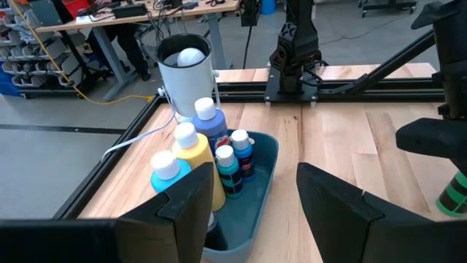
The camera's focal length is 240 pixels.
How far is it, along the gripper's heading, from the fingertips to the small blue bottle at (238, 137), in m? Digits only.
0.253

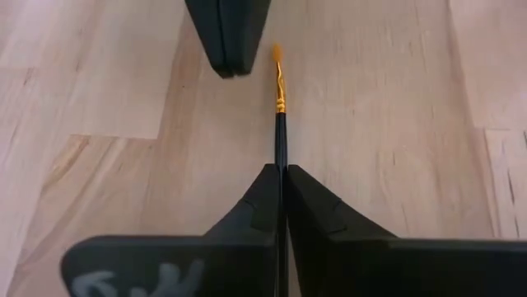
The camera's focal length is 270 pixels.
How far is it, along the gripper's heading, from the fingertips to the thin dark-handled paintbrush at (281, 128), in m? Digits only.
0.011

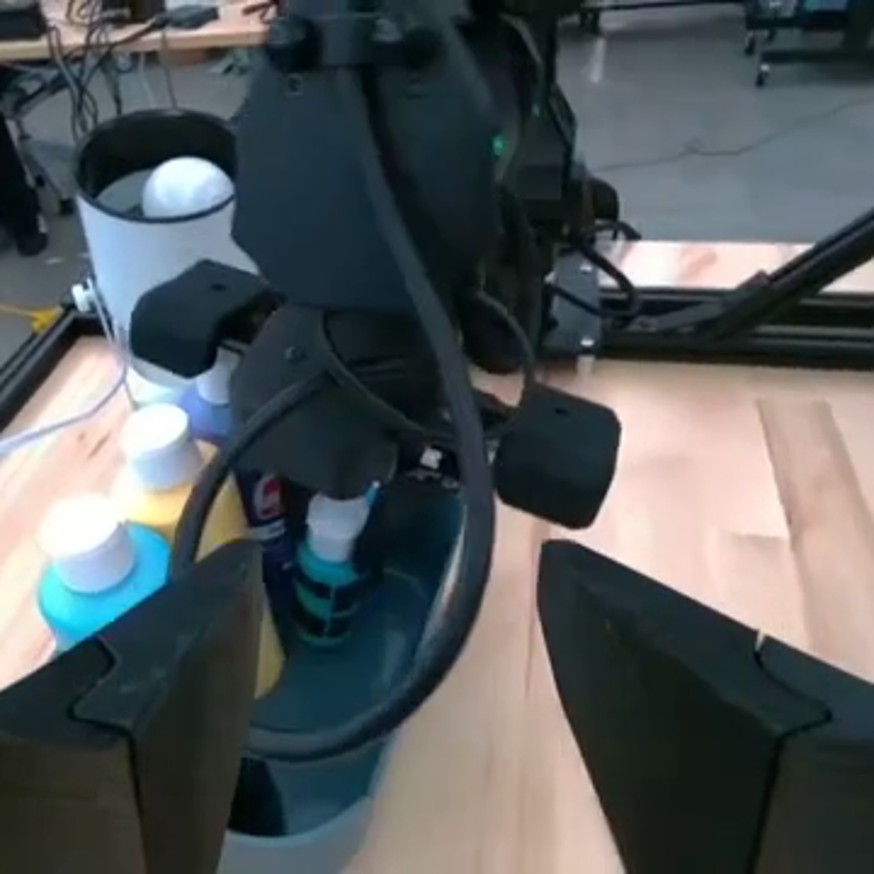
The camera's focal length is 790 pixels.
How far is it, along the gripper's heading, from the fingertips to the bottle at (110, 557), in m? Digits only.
0.140

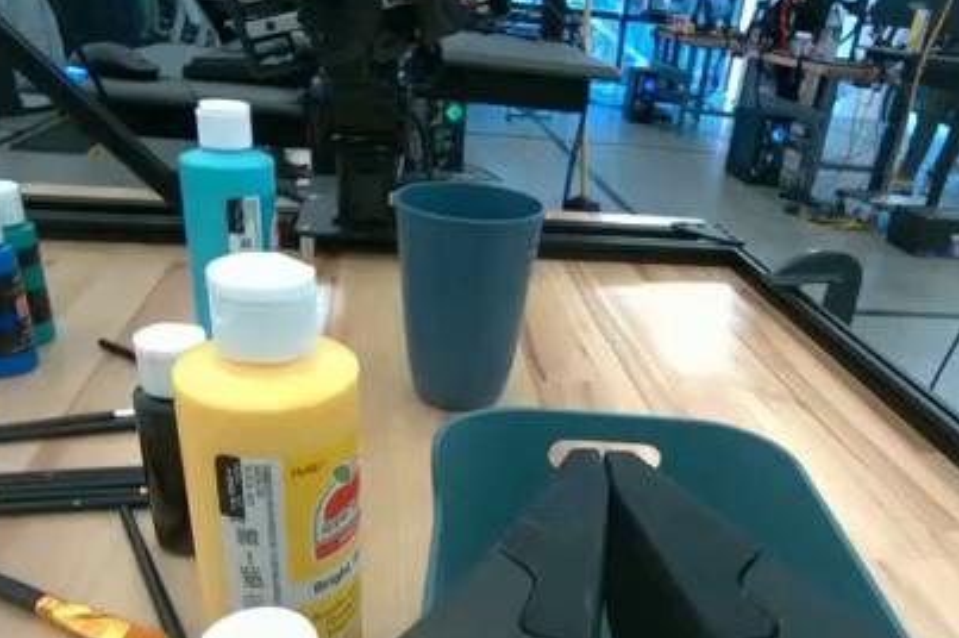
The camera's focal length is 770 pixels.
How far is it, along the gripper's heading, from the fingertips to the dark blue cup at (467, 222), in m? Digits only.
0.314

